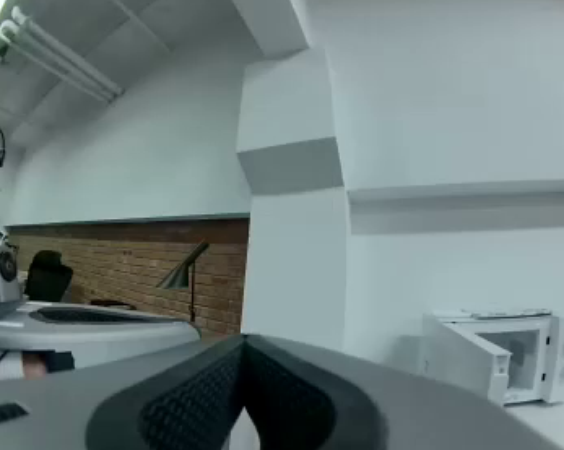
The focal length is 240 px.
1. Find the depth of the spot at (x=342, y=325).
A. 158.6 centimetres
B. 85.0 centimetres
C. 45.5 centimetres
B
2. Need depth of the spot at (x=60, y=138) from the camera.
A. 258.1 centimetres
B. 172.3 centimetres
A
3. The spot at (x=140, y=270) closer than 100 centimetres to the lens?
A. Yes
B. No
B
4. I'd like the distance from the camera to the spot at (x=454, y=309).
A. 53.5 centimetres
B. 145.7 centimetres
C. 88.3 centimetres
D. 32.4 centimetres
C
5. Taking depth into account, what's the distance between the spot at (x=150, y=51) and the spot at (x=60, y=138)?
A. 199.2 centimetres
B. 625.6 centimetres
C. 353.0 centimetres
A
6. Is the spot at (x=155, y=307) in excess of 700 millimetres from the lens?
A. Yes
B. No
A
